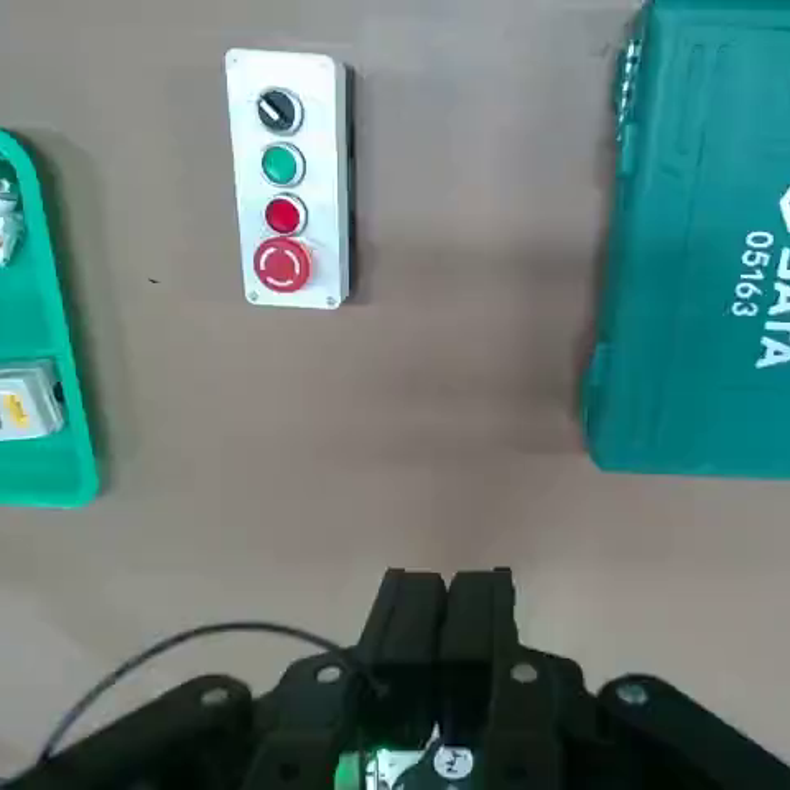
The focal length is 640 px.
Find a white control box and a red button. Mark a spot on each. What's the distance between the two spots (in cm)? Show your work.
White control box: pixel (288, 97), depth ≈ 40.6 cm
Red button: pixel (280, 259), depth ≈ 44.0 cm
Gap in the image plane ≈ 9.8 cm
Depth gap = 44.0 - 40.6 = 3.4 cm
Straight-line distance = sqrt(gap in the image plane^2 + depth gap^2) = sqrt(9.8^2 + 3.4^2) = 10.4 cm
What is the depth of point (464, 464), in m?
0.603
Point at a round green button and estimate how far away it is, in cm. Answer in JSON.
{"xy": [280, 163], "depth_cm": 42.3}
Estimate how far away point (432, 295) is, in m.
0.537
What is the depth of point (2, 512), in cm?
63.1
